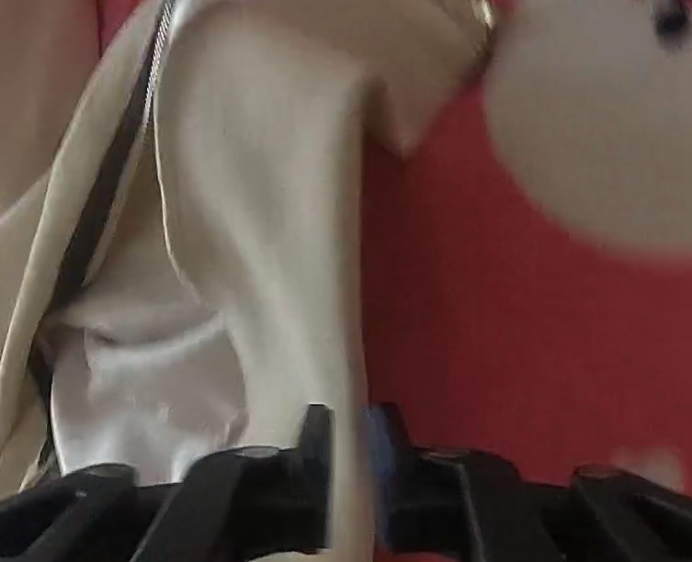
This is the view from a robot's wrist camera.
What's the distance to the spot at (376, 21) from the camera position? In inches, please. Approximately 6.8 inches.
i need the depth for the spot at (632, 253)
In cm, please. It's 15.2 centimetres away.
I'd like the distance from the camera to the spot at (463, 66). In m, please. Approximately 0.186 metres.
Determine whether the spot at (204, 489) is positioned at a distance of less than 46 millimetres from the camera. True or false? false
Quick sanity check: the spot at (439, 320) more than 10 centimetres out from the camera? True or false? true
